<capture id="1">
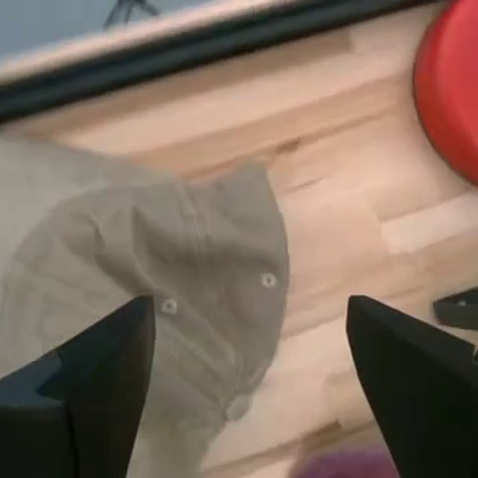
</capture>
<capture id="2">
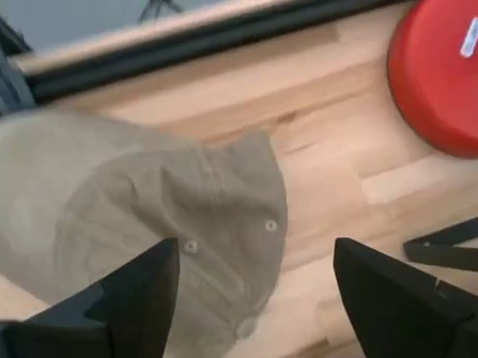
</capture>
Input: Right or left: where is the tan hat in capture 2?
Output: left
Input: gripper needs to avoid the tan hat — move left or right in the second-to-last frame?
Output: right
